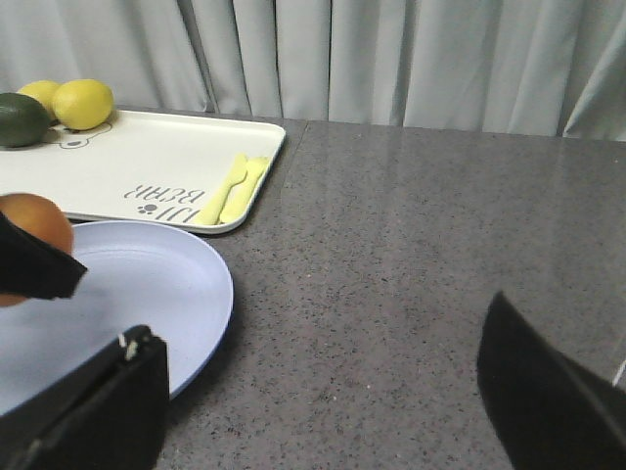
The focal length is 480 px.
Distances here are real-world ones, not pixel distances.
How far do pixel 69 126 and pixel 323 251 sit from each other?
0.421m

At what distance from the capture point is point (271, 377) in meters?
0.340

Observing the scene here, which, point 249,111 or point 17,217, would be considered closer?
point 17,217

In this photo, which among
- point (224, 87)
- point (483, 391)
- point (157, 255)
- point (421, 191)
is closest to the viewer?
point (483, 391)

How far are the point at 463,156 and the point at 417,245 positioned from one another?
0.730 feet

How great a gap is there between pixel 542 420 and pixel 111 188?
1.763ft

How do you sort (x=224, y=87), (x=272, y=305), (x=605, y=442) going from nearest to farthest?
(x=605, y=442)
(x=272, y=305)
(x=224, y=87)

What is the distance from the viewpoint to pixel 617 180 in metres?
0.587

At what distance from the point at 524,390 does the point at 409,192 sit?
47.3cm

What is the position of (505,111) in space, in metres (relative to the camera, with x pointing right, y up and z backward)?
(0.278, 0.160, -0.689)

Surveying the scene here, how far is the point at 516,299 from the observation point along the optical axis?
16.17 inches

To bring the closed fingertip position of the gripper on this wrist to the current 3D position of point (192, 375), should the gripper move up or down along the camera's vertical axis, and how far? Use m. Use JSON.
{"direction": "down", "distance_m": 0.064}

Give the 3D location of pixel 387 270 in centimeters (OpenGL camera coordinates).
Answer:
(7.1, -4.3, -43.8)

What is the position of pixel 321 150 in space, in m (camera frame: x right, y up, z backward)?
(0.015, 0.098, -0.645)

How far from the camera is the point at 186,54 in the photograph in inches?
27.42

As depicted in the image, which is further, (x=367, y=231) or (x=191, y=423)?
(x=367, y=231)

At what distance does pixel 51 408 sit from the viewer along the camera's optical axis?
0.259 ft

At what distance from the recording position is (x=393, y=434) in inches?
12.04

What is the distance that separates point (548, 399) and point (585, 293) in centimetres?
38.6

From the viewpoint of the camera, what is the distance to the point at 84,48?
0.734 meters

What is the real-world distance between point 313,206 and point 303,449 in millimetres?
280

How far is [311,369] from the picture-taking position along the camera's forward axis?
0.346 m

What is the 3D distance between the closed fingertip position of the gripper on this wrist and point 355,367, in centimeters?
24.4

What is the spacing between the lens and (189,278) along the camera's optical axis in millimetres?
410

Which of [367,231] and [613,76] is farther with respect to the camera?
[613,76]

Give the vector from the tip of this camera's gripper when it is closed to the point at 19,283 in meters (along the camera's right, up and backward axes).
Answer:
(-0.166, -0.002, -0.156)

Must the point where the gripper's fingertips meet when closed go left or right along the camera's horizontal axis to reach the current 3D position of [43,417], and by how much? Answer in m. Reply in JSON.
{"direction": "left", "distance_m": 0.045}
